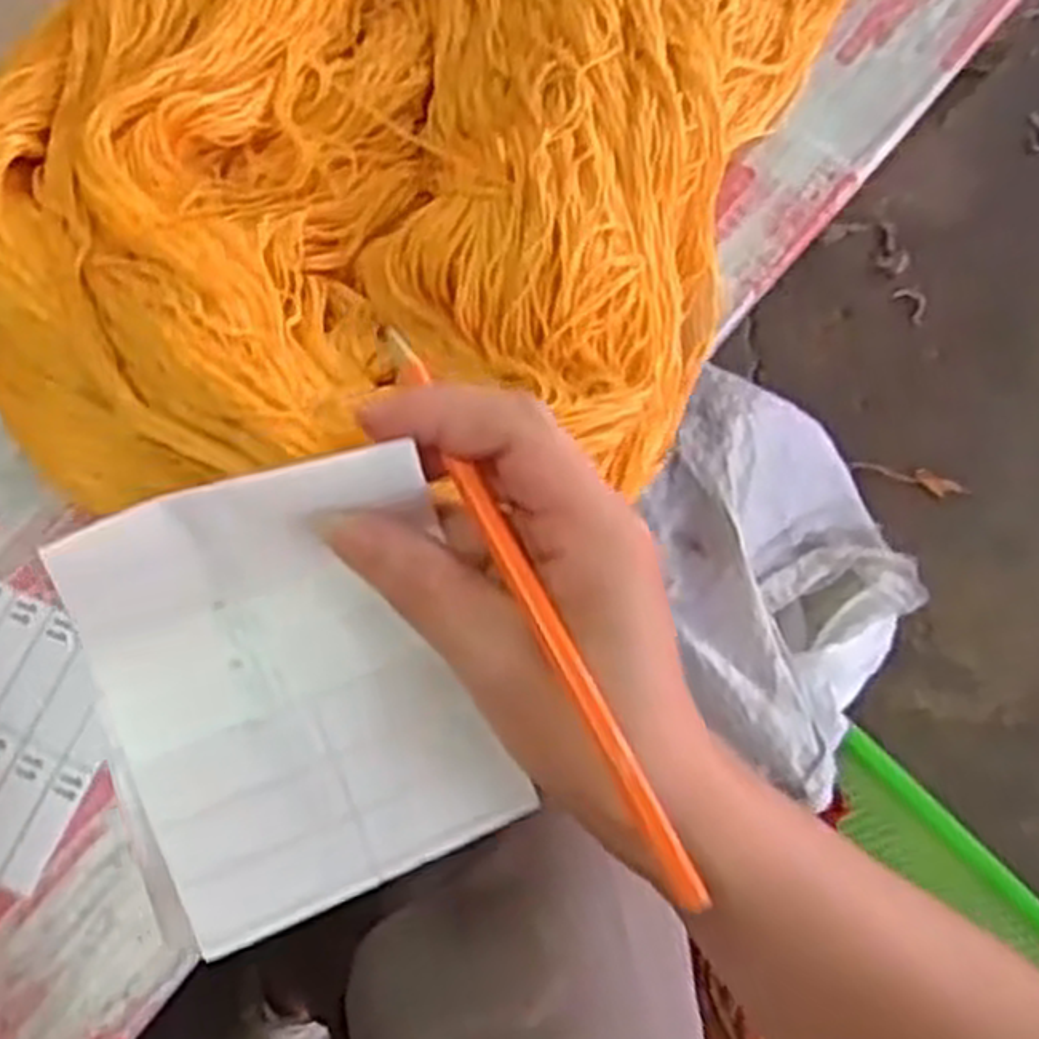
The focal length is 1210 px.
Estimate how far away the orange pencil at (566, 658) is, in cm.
30.8
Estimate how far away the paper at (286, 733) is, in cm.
32.4
